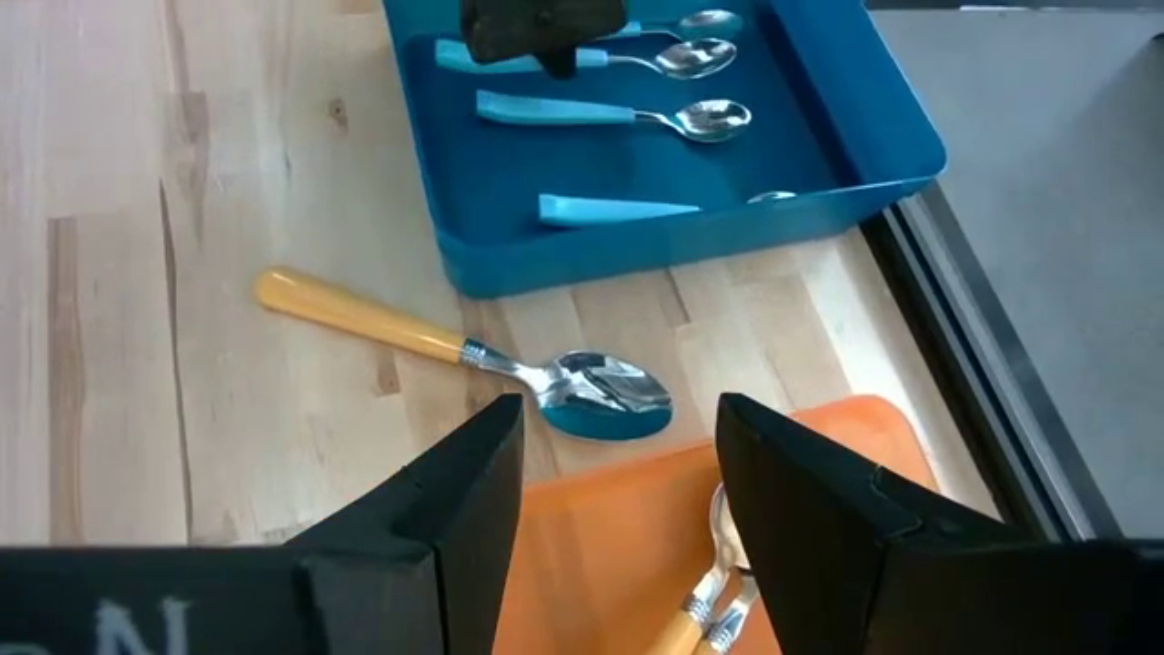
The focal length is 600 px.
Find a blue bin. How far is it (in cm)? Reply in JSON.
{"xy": [839, 144], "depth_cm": 35.1}
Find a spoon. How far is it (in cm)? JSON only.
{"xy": [604, 401], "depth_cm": 25.8}
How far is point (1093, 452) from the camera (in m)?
1.356
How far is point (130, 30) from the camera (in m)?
0.299
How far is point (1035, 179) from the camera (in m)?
1.647
